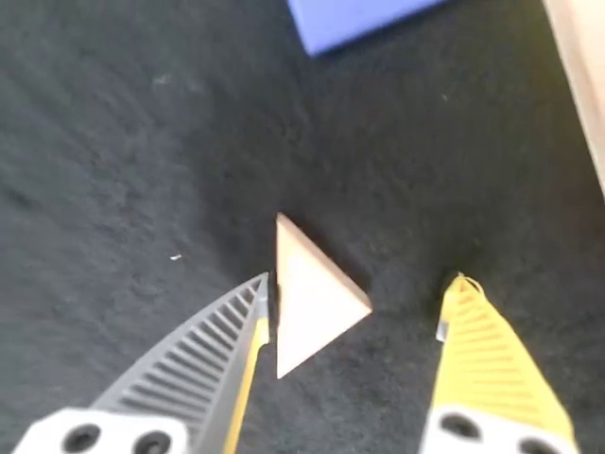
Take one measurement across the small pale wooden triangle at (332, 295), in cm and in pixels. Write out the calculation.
Physical size: about 2.3 cm
Edge pixels: (279, 296), (367, 295)
Apparent size = sqrt((367 - 279)^2 + (296 - 295)^2) = 88 px
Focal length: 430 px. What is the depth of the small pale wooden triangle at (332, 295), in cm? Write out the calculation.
Depth = focal length * physical size / apparent size = 430 * 2.3 / 88 = 11.2 cm
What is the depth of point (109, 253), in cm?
11.6
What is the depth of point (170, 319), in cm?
12.4
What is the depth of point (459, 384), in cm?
8.3
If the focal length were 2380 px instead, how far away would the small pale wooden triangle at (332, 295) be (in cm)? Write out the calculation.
Depth = focal length * physical size / apparent size = 2380 * 2.3 / 88 = 62.2 cm
